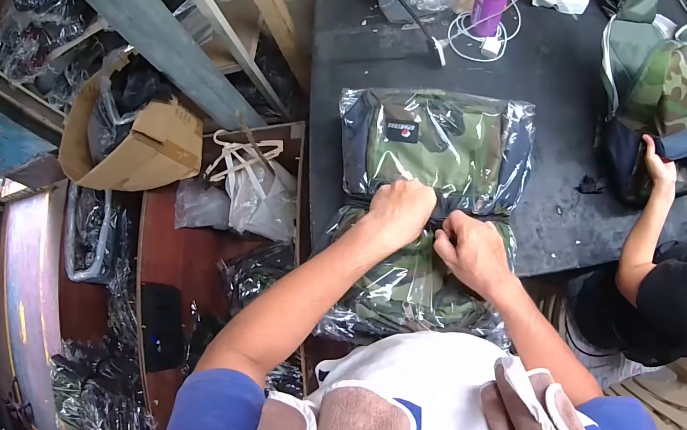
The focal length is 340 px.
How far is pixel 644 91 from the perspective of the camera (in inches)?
15.37

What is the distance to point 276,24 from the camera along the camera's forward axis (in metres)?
0.970

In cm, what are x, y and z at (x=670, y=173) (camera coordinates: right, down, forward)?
(62.7, -7.5, 42.1)

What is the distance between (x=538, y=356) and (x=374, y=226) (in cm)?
28.9

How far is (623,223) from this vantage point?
597mm

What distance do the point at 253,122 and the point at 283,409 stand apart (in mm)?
940

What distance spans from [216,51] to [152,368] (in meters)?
1.250

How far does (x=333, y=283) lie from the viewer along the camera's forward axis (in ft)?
1.304

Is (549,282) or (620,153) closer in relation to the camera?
(620,153)

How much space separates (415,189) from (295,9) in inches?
50.93

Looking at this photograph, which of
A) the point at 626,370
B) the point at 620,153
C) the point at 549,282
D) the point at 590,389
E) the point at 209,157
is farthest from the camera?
the point at 209,157

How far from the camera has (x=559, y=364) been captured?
35.9cm

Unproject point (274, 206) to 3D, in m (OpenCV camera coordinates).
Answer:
(-0.243, -0.029, 1.171)

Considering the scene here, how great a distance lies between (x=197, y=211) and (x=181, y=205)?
2.85 inches

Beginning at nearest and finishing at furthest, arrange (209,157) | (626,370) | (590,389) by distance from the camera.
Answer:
(590,389)
(626,370)
(209,157)

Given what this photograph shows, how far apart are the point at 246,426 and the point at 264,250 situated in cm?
121.8

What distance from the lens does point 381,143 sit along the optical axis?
1.884 feet

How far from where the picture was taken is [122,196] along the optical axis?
1230mm

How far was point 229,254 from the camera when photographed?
1.486 m

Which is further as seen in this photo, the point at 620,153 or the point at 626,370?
the point at 626,370

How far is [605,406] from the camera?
26.6 centimetres

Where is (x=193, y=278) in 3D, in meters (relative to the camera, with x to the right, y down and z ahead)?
(-0.625, 0.263, 1.285)

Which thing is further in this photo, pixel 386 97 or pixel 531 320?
pixel 386 97
